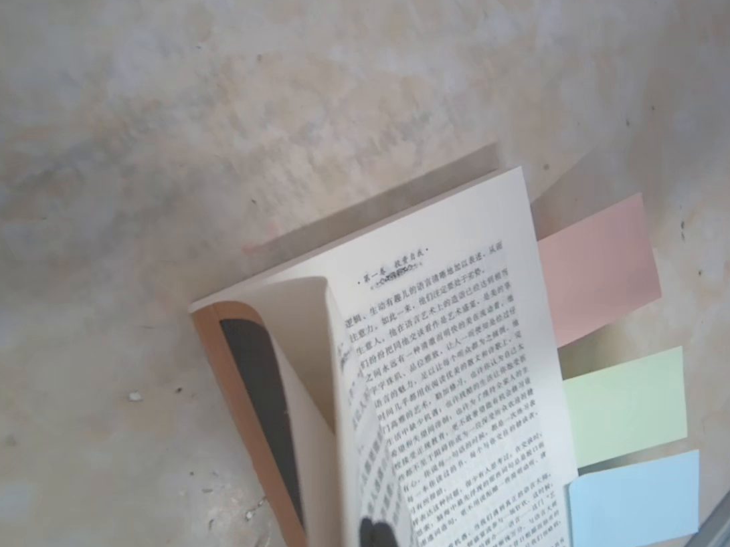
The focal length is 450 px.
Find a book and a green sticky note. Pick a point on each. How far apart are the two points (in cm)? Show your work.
Book: pixel (391, 345), depth ≈ 18.5 cm
Green sticky note: pixel (627, 409), depth ≈ 25.2 cm
Difference in the image plane ≈ 14.8 cm
Depth difference = 25.2 - 18.5 = 6.7 cm
Distance = √(difference in the image plane² + depth difference²) = √(14.8² + 6.7²) = 16.2 cm
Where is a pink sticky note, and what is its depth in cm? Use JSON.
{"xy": [596, 259], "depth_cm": 22.9}
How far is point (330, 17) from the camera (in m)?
0.162
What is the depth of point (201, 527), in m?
0.168
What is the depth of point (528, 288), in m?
0.209
